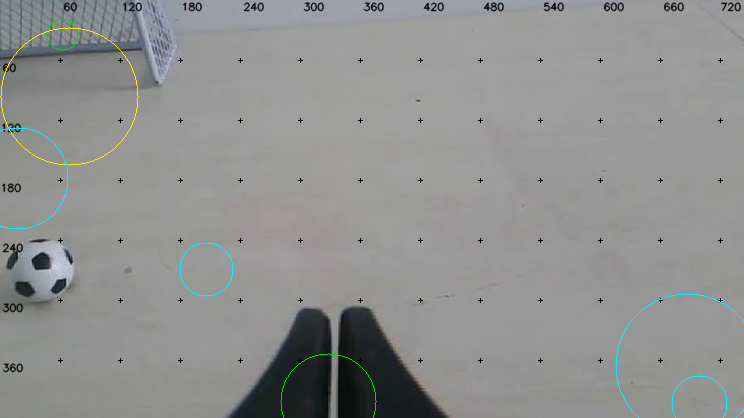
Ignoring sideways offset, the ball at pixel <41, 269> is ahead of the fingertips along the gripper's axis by 21 cm.
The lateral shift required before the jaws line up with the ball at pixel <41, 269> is 16 cm to the left.
